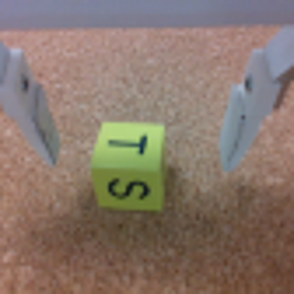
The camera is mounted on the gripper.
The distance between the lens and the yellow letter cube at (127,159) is 0.182 meters.
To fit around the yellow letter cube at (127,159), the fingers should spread 0.036 meters.
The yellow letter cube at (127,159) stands 0.034 meters high.
